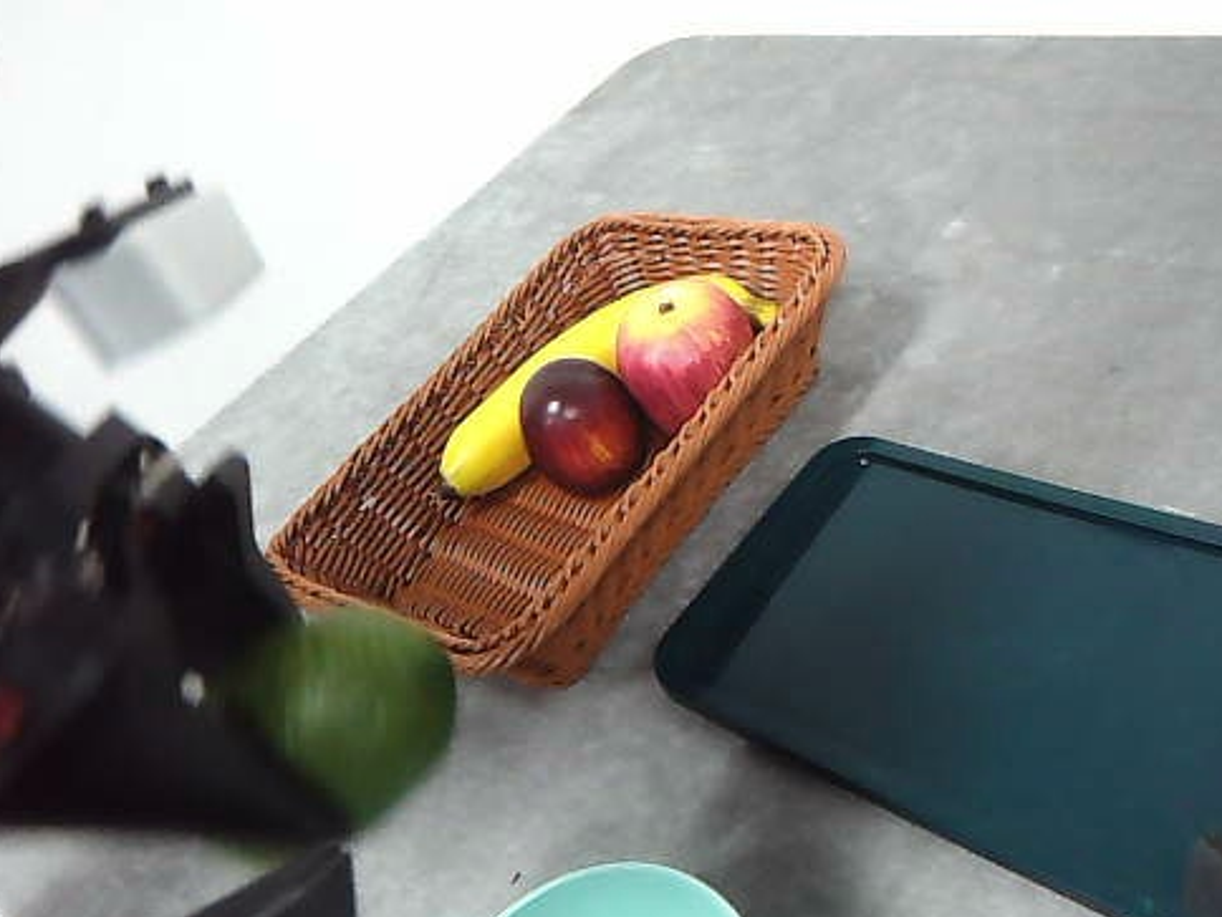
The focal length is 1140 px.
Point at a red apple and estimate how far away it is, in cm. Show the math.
Pixel: (685, 329)
Edges: (632, 389), (726, 294)
Size in the image = √((726 - 632)² + (389 - 294)²) = 134 px
Actual size ≈ 6.5 cm
Depth = focal length · actual size / size in the image = 1140 · 6.5 / 134 = 55.3 cm
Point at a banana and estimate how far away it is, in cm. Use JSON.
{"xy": [483, 455], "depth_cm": 57.4}
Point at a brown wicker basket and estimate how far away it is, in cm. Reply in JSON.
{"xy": [523, 574], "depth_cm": 56.1}
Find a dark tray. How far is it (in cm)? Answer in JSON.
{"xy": [1084, 683], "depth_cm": 42.5}
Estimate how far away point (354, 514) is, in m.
0.576
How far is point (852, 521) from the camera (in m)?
0.520
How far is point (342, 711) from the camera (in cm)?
26.7
